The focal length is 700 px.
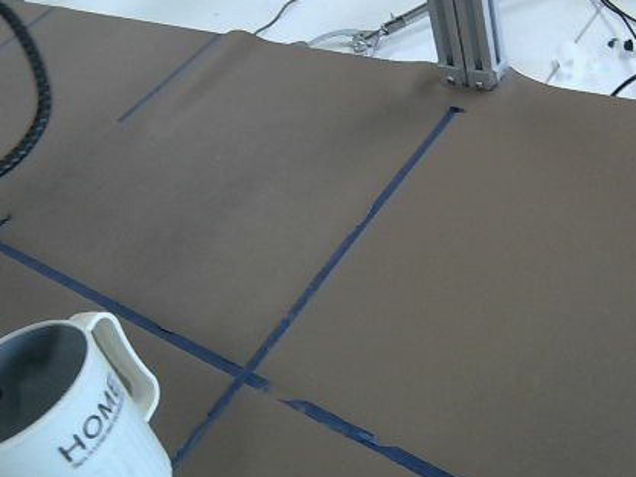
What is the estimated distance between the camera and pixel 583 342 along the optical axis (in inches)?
18.85

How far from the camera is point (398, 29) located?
1013 mm

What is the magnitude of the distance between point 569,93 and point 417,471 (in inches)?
15.79

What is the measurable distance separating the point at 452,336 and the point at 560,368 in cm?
8.2

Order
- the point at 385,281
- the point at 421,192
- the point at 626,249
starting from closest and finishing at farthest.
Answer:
the point at 626,249 < the point at 385,281 < the point at 421,192

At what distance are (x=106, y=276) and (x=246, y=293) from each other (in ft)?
0.51

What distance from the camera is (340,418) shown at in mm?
497

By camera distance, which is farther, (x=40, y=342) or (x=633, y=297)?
(x=633, y=297)

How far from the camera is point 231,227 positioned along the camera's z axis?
0.68 meters

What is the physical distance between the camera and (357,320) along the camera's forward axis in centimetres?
55.2

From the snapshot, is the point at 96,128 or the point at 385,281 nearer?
the point at 385,281

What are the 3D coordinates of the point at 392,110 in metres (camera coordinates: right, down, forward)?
(0.078, -0.133, 0.730)

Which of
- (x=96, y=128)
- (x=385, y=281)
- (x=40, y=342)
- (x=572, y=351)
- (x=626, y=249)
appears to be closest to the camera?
(x=40, y=342)

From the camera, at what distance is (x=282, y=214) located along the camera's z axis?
66.7 centimetres

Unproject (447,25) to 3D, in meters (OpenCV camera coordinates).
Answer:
(0.123, -0.203, 0.662)

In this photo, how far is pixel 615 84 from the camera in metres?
0.80

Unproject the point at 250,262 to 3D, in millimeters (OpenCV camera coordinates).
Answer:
(-59, 22, 633)

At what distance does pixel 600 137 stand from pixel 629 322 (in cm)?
20.1

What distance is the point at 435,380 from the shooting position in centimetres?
49.4

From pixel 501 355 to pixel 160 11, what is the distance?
104.8 centimetres

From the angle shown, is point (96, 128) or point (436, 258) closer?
point (436, 258)

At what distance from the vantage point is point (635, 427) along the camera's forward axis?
0.43 meters

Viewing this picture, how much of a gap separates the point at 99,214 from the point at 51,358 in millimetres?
388
